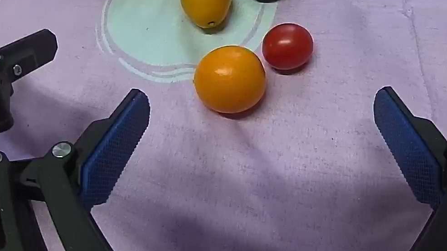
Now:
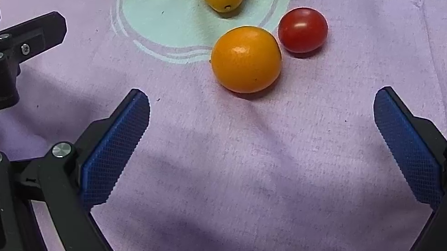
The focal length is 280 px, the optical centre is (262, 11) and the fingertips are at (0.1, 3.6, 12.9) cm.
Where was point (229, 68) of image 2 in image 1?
[212, 89]
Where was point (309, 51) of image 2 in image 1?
[295, 67]
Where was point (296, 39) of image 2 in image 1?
[280, 56]
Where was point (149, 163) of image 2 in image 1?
[140, 180]
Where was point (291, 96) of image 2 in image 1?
[277, 114]
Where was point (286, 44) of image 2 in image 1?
[271, 61]
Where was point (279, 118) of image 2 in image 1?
[265, 137]
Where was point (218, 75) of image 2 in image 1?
[202, 96]
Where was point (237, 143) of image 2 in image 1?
[224, 163]
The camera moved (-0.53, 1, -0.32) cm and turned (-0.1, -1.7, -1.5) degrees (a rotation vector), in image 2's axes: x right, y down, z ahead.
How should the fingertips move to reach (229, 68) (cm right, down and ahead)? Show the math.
Match in image 1: (212, 89)
Lens distortion: too large to triangulate
Depth: about 14.5 cm
Right of the camera = (x - centre x) * depth / focal length = (229 - 262) * 14.5 / 280 = -1.7 cm
Down from the camera = (y - centre y) * depth / focal length = (68 - 11) * 14.5 / 280 = 3.0 cm
Offset = (right, down, depth) - fingertips = (-1.7, 3.0, 14.5) - (0.1, 3.6, 12.9) = (-1.8, -0.6, 1.6) cm
Would closing now pinch that exact spot? no
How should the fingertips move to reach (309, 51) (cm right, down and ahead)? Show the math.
Match in image 1: (295, 67)
Lens distortion: small
Corrected for the turn = (295, 67) rotated by (0.1, 1.7, 1.5) degrees = (302, 68)
Disparity in y = 68 - 51 = 17 px
Pixels from centre = 68 - 11 = 57 px
Depth = (focal length * move down - pixels from centre * move ahead) / disparity = (280 * 1 - 57 * (-0.32)) / 17 = (280 - (-18.24)) / 17 = 298.24 / 17 = 17.5 cm
Right of the camera = (x - centre x) * depth / focal length = (309 - 262) * 17.5 / 280 = 2.9 cm
Down from the camera = (y - centre y) * depth / focal length = (51 - 11) * 17.5 / 280 = 2.5 cm
Offset = (right, down, depth) - fingertips = (2.9, 2.5, 17.5) - (0.1, 3.6, 12.9) = (2.8, -1.1, 4.6) cm
Would closing now pinch that exact spot? no
